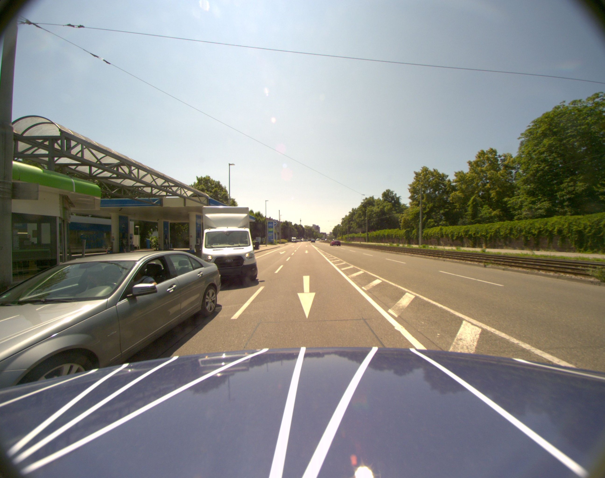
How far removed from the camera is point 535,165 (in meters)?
21.4

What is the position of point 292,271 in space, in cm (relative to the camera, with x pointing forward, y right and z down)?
(1113, -56, 158)

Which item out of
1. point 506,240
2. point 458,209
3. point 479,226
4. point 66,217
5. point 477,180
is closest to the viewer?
point 66,217

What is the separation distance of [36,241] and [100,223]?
20.8m

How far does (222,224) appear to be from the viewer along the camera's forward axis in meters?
9.58

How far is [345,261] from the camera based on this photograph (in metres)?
14.9

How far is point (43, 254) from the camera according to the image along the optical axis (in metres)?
11.5

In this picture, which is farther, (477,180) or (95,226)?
(477,180)

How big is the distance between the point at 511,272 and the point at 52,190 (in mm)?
18138

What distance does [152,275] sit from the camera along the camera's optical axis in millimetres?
3529

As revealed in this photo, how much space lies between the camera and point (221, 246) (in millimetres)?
9292

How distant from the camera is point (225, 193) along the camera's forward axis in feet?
155

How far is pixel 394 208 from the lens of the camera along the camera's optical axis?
71083 mm

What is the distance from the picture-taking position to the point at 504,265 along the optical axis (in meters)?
11.4

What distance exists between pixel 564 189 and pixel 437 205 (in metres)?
19.1

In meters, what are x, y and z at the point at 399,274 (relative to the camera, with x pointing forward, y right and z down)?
(9.53, 4.32, 1.47)

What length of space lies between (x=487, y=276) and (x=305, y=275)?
25.1 feet

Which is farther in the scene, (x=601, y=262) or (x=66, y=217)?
(x=601, y=262)

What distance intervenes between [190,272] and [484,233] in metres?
31.1

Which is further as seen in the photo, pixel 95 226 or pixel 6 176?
pixel 95 226

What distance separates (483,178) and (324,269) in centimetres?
3738

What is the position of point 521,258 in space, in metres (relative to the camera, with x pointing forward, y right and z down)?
(15.38, 15.79, 1.23)

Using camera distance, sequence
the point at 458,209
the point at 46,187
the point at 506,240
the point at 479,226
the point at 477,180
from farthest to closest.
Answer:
the point at 458,209, the point at 477,180, the point at 479,226, the point at 506,240, the point at 46,187
